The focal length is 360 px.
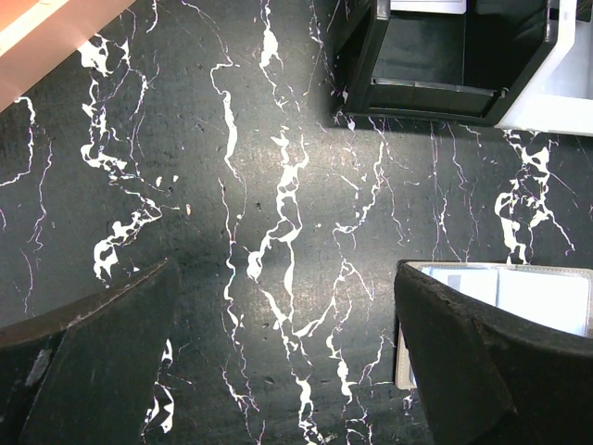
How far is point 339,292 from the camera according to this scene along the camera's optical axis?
0.29 meters

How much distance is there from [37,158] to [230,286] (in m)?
0.16

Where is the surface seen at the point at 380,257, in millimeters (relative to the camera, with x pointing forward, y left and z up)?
(291, -72, -26)

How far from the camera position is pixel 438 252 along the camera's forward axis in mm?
299

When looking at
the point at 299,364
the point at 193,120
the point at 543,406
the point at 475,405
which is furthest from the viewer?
the point at 299,364

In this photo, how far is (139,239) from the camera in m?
0.26

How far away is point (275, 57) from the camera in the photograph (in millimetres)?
271

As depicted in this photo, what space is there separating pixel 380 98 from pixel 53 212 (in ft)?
0.78

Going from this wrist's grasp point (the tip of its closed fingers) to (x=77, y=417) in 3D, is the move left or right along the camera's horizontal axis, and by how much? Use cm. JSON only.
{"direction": "left", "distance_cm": 4.5}

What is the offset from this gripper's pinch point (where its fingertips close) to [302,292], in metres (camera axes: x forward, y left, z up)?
(0.132, -0.011, -0.033)

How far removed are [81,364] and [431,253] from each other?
0.27 meters

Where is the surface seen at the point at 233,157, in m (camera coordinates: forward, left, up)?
(0.268, 0.042, 0.050)

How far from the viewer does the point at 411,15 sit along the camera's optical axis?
28.4cm

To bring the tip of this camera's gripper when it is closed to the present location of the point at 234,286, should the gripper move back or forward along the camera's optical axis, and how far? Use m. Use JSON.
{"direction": "forward", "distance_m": 0.123}

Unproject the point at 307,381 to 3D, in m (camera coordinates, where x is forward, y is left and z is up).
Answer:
(0.284, -0.013, -0.123)

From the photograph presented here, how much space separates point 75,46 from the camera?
0.24 meters

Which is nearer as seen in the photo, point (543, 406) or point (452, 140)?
point (543, 406)

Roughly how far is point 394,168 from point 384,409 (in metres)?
0.20

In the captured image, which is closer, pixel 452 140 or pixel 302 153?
pixel 302 153

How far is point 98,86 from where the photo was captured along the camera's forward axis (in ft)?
0.82

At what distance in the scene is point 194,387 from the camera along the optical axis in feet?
0.89

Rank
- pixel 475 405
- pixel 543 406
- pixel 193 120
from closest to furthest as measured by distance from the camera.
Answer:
pixel 543 406 → pixel 475 405 → pixel 193 120

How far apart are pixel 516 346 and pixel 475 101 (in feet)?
0.76

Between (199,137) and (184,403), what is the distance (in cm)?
19.7

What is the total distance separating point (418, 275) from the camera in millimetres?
125

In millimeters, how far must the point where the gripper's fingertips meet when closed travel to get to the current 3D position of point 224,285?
133

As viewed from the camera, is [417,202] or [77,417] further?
[417,202]
